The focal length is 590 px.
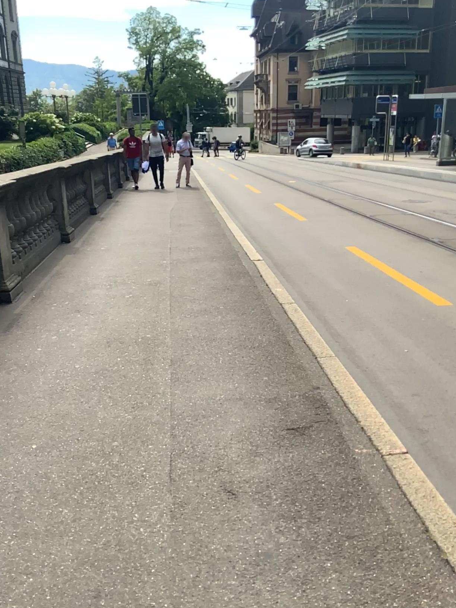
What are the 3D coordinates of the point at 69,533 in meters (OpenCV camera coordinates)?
(-0.60, 0.87, 2.28)

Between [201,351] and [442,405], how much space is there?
1.59m

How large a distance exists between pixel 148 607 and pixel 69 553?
0.40 metres

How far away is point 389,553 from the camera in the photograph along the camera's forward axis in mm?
2189

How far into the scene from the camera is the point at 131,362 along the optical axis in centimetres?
392

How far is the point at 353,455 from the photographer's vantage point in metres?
2.84

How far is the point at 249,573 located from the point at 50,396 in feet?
5.76

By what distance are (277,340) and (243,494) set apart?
195cm

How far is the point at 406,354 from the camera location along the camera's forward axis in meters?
4.32

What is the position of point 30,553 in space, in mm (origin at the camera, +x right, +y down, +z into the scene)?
(-711, 898, 2171)

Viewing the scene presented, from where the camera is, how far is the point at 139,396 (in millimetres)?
3436

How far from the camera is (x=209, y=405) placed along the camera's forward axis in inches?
132

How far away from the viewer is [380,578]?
2.07m

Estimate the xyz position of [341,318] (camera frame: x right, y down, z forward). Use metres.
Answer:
(0.95, 0.12, 5.00)

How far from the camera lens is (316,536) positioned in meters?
2.27

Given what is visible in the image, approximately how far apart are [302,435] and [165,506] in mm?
868

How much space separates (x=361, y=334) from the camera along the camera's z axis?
4692mm

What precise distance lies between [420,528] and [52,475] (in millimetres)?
1557
